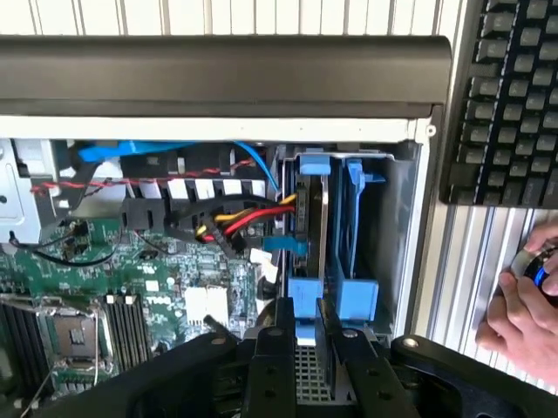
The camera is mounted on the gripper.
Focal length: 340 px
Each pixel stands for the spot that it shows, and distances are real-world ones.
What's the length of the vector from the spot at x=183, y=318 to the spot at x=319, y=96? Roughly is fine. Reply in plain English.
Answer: The distance separating the spot at x=183, y=318 and the spot at x=319, y=96 is roughly 0.31 m.
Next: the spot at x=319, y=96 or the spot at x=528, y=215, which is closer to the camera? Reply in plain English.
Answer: Of the spot at x=319, y=96 and the spot at x=528, y=215, nearest the camera position is the spot at x=319, y=96.
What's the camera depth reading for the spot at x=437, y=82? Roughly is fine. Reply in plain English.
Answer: By my estimate, the spot at x=437, y=82 is 0.16 m from the camera.
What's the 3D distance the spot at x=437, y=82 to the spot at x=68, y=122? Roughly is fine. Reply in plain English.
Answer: The estimated distance from the spot at x=68, y=122 to the spot at x=437, y=82 is 0.18 m.
